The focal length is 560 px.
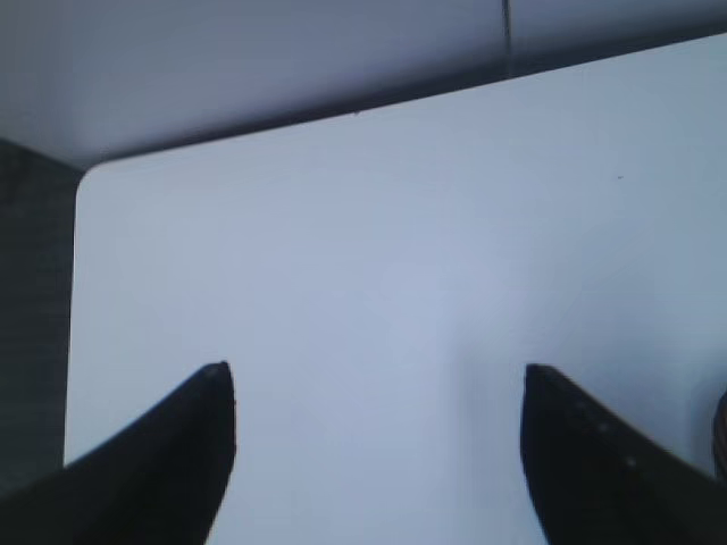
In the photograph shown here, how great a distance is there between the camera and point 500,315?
37.0cm

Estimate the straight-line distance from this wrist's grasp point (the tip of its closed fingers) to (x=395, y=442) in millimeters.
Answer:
273

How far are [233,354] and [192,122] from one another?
0.194 metres

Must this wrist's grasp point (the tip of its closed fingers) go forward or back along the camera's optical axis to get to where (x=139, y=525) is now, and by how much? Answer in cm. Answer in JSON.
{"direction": "back", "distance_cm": 4.4}

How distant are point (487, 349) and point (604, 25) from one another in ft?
0.793

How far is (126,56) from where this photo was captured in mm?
374

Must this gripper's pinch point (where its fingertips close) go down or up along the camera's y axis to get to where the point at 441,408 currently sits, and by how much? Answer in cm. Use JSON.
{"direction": "down", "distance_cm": 6.8}

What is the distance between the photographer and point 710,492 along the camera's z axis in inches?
2.86

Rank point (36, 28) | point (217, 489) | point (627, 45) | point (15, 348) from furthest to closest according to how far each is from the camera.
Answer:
point (15, 348) → point (627, 45) → point (36, 28) → point (217, 489)

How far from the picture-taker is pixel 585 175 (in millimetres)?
370

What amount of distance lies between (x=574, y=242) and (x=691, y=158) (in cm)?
8.8

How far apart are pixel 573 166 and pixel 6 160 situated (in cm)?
143.8

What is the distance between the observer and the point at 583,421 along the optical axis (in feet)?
0.300

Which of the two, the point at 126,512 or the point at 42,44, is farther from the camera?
the point at 42,44

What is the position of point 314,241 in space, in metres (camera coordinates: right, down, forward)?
(-0.039, -0.012, 0.412)

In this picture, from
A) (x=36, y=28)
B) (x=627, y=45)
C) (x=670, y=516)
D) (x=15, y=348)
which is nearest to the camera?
(x=670, y=516)

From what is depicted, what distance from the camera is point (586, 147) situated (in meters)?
0.373

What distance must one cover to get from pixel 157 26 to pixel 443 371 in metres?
0.287

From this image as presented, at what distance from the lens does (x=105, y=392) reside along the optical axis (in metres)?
0.433

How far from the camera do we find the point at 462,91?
0.404m

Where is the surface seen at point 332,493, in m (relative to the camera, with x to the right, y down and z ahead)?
(-0.024, 0.161, 0.382)

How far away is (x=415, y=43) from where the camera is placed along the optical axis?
38.9 centimetres

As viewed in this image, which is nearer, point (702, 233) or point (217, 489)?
point (217, 489)

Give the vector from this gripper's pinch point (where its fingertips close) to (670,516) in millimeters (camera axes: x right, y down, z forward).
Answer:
(34, -2, -53)

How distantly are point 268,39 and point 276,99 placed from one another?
0.070 metres

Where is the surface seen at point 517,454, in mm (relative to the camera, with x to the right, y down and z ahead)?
(95, 125, 355)

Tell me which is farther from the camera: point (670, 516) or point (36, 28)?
point (36, 28)
